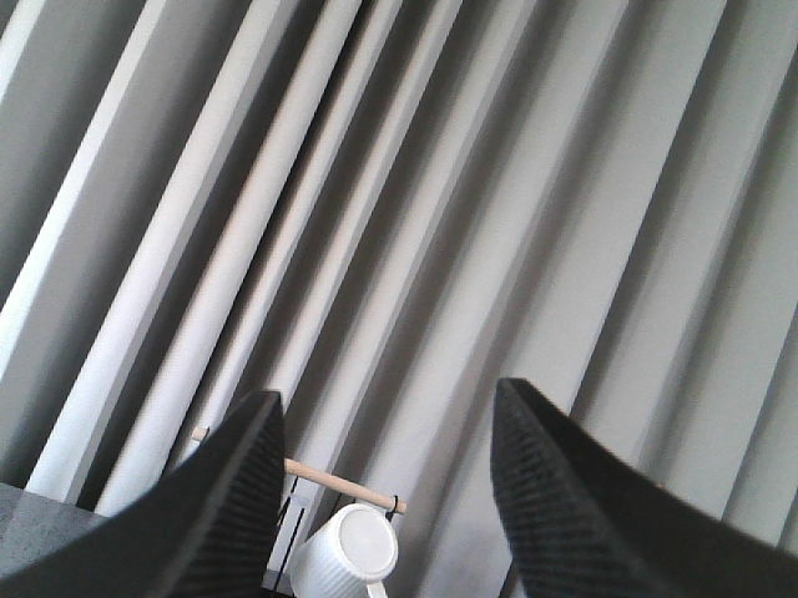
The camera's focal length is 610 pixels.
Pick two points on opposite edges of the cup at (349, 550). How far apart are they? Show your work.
True size ≈ 10.7 cm
Edges: (297, 550), (397, 550)
Apparent size = 397 - 297 = 100 px
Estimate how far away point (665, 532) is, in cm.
7.0
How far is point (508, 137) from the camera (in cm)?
86.5
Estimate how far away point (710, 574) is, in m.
0.063
